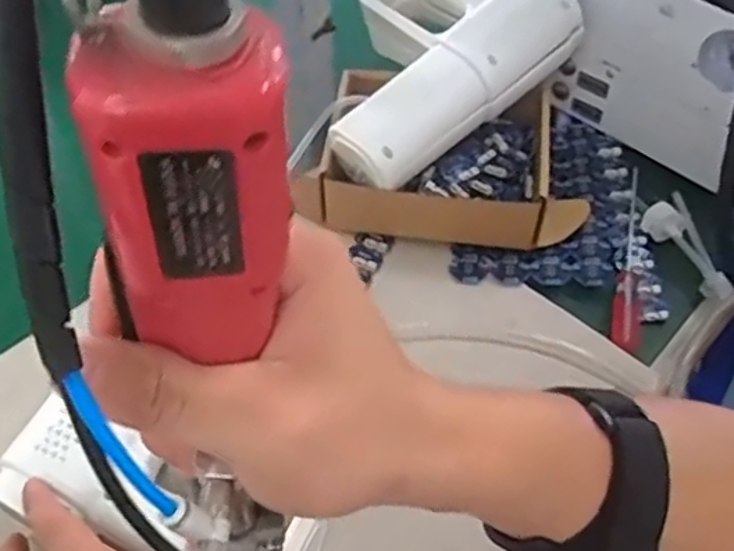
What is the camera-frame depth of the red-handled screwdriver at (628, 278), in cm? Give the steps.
Edges: (636, 170), (623, 350)
Actual span parallel to the image plane: about 13.6 cm
Apparent span = sqrt((636 - 623)^2 + (350 - 170)^2) = 180 px
Focal length: about 800 px
Distance from the camera = focal length * actual span / apparent span = 800 * 13.6 / 180 = 60.4 cm
